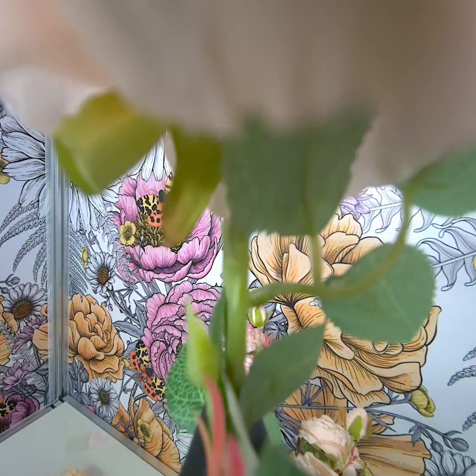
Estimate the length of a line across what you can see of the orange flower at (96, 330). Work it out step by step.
Physical size ≈ 21.7 cm
Edges: (96, 377), (97, 301)
Size in pixels = √((97 − 96)² + (377 − 301)²) = 76 px
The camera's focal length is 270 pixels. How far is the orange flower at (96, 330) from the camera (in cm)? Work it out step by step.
Distance = focal length × physical size ÷ size in pixels = 270 × 21.7 ÷ 76 = 77.1 cm
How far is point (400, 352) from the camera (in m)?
0.44
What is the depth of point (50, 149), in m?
0.70
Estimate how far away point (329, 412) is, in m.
0.50
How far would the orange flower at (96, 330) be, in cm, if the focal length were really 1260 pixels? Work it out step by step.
Distance = focal length × physical size ÷ size in pixels = 1260 × 21.7 ÷ 76 = 359.8 cm
